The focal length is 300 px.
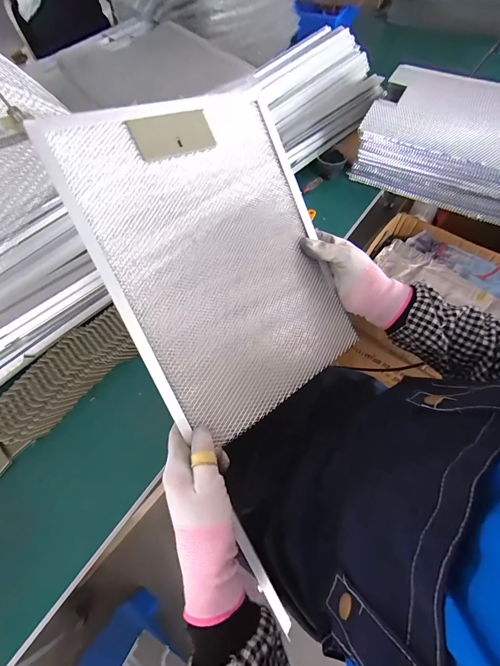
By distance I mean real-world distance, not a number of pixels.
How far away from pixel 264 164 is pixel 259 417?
0.309m

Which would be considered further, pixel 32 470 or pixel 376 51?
pixel 376 51

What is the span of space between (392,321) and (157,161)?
340mm

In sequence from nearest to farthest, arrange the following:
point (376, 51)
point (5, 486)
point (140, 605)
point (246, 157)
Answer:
point (246, 157) → point (5, 486) → point (140, 605) → point (376, 51)

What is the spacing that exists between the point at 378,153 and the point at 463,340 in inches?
16.52

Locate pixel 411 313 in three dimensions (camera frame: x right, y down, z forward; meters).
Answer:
(0.206, -0.025, 0.385)

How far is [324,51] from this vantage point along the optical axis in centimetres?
66.4

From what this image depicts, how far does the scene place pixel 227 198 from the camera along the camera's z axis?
35.1 cm

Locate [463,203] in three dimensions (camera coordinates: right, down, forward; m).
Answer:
(0.424, -0.258, 0.599)

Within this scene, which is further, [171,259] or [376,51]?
[376,51]

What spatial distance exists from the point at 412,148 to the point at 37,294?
706 mm

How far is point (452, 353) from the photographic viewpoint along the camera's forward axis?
39.6cm

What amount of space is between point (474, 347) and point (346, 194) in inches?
18.01

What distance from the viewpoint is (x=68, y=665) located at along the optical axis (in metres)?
0.931

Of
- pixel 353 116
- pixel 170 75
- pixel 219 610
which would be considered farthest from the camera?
pixel 353 116

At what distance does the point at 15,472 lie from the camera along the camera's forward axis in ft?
1.613

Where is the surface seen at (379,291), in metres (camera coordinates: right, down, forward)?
(0.170, -0.054, 0.395)

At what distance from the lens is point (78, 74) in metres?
0.593

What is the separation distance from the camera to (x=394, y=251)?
0.773 metres

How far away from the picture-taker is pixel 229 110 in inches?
13.77

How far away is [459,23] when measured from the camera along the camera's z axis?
87.3cm

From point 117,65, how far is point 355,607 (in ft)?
3.066
